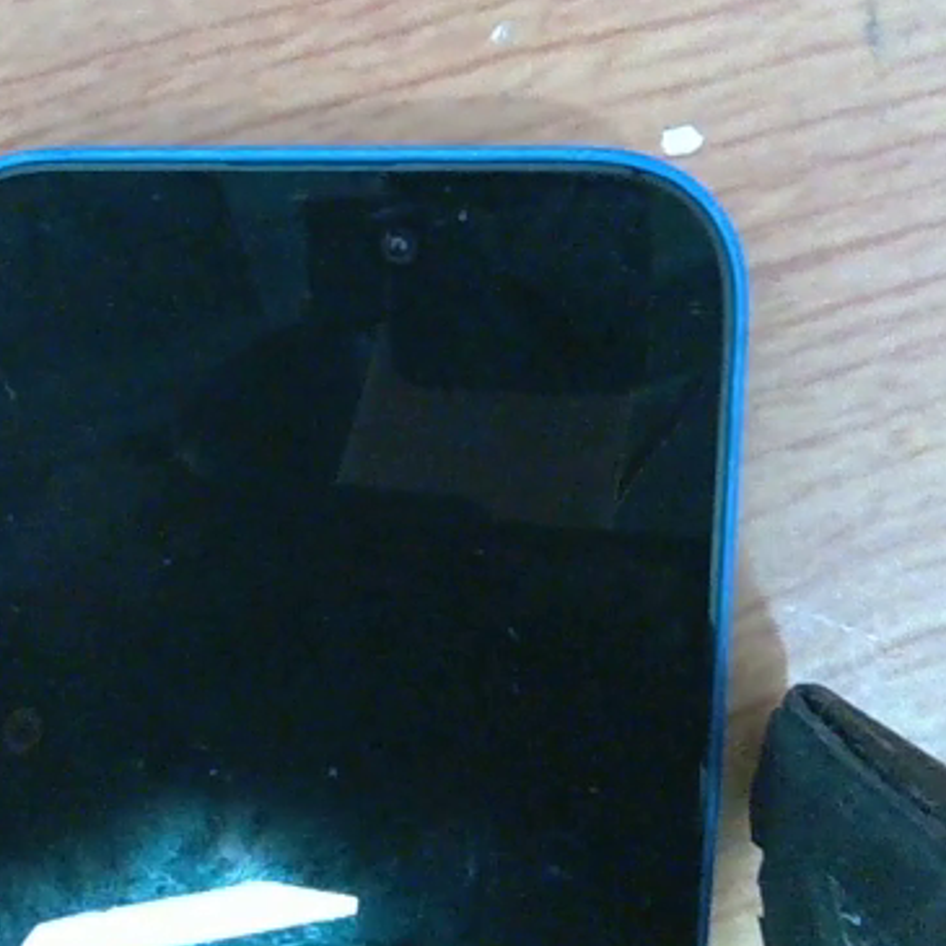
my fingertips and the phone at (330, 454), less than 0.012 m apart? nope
